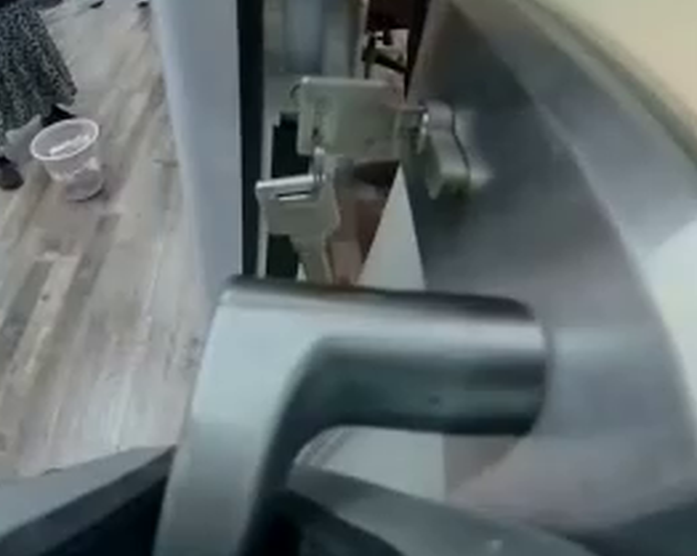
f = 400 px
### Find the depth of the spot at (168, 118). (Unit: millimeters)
1656 millimeters

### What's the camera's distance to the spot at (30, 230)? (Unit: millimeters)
1174 millimeters

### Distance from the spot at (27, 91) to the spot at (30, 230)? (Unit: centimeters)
63.4 centimeters

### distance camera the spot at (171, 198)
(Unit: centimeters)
138.0 centimeters

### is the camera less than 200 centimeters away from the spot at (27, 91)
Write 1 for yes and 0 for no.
1

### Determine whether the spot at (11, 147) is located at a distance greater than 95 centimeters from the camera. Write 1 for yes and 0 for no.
1

